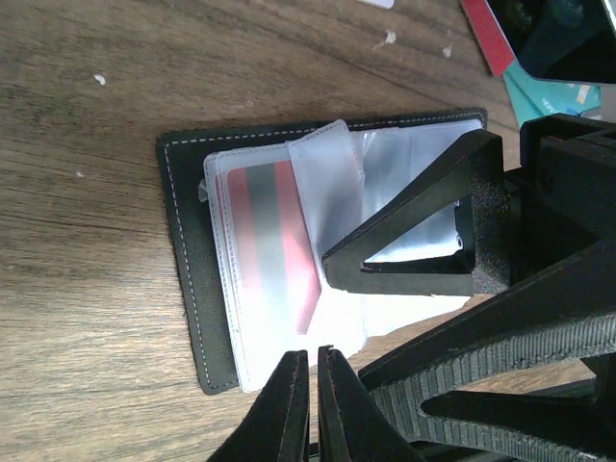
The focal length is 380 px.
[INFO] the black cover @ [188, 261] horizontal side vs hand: left
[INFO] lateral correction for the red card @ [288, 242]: left 0.010 m
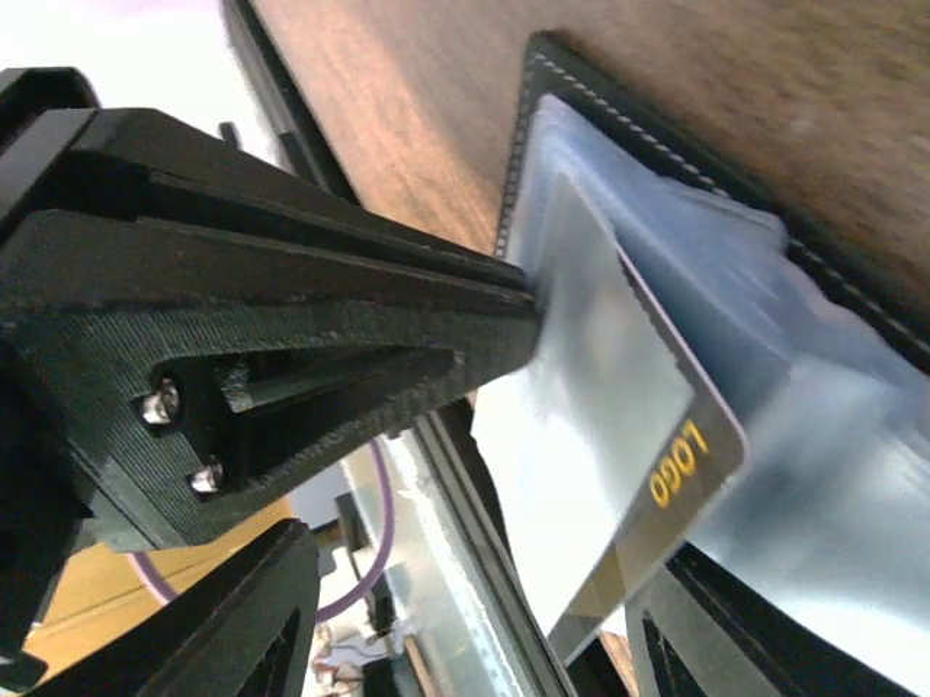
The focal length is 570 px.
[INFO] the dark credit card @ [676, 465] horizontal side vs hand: right
